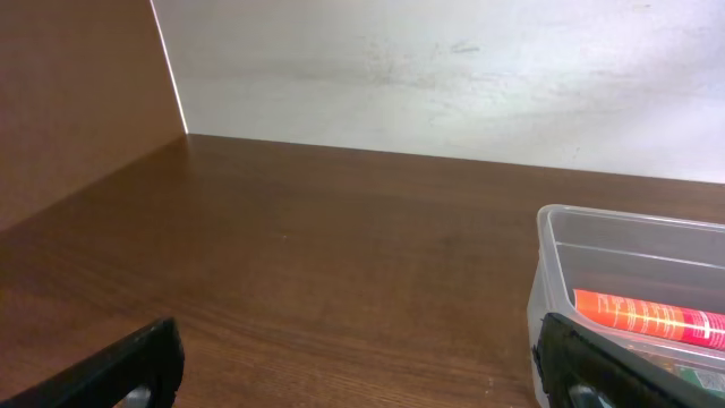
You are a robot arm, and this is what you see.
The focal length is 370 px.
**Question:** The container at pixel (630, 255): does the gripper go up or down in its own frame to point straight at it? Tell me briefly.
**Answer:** Move down.

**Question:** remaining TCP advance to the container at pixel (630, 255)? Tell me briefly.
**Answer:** 17.0 cm or so.

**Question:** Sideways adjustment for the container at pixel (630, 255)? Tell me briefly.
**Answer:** About 21.0 cm right, I think.

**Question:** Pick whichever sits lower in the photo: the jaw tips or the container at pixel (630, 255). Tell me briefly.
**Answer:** In the photo, the jaw tips appear lower than the container at pixel (630, 255).

